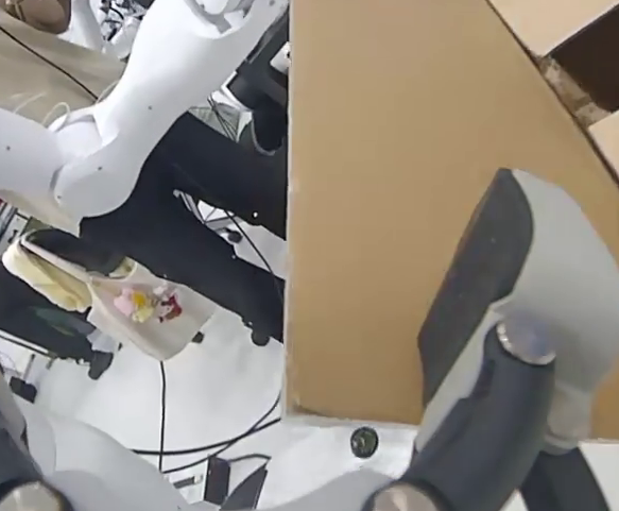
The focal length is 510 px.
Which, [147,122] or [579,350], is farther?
[147,122]

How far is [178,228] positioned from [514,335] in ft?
3.449

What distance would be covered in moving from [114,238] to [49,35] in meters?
0.432

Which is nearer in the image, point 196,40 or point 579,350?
point 579,350

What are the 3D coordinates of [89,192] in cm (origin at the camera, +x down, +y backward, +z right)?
(-6.7, -60.1, -26.9)

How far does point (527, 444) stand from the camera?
73 millimetres

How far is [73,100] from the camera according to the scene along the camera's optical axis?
0.893m

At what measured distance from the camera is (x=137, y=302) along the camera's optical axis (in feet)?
4.844

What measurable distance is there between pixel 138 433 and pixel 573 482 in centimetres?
213.3

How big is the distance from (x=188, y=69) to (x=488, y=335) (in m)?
0.506

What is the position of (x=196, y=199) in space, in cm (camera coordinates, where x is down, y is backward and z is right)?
(-11.3, -115.0, -25.8)

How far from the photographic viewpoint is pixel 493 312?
0.272ft

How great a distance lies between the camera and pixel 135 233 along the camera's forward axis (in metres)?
1.039

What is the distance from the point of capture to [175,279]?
1.154 meters

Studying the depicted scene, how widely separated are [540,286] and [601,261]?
0.011 meters

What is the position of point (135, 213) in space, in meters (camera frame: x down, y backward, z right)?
(-0.073, -1.017, -0.355)

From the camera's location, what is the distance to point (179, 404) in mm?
1879

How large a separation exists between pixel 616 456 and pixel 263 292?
93.7cm

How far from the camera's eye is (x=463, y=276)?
0.317ft

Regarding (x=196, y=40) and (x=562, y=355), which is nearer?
(x=562, y=355)

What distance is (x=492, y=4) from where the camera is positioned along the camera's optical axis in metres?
0.280
